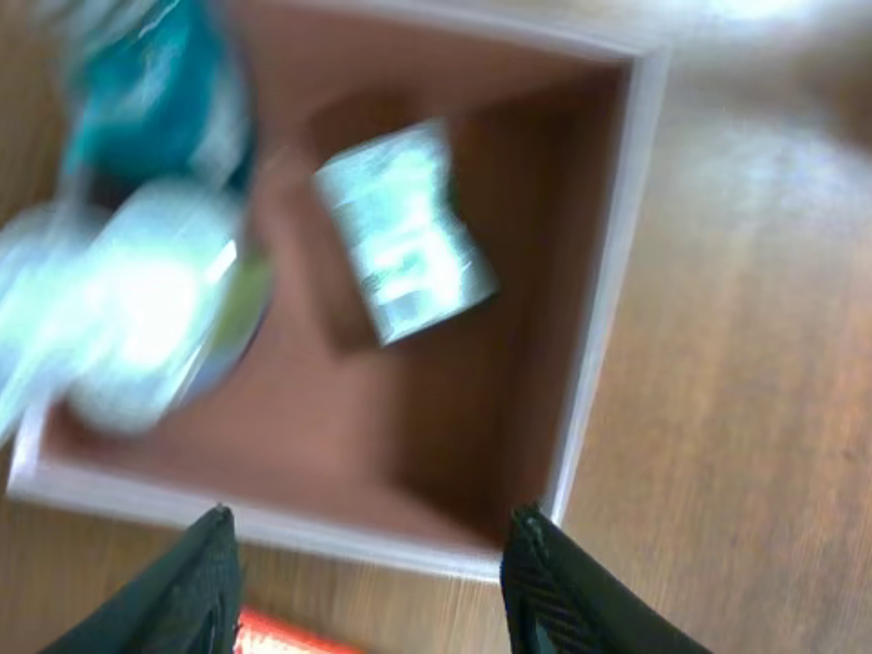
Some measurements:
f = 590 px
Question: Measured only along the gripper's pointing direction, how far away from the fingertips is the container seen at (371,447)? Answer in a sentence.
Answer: For the fingertips to be even with the container seen at (371,447), the arm must advance 168 millimetres.

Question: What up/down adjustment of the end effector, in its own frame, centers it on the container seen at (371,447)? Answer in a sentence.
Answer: The up/down offset of the container seen at (371,447) from the tool axis, in the gripper's frame, is 111 millimetres down.

